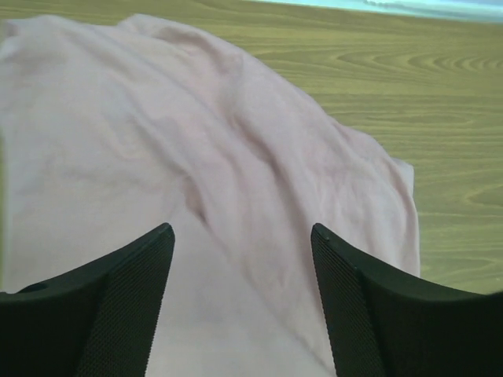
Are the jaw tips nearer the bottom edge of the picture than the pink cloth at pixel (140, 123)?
yes
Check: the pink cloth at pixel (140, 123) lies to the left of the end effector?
yes
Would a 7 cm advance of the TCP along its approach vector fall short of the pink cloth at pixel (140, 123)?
yes
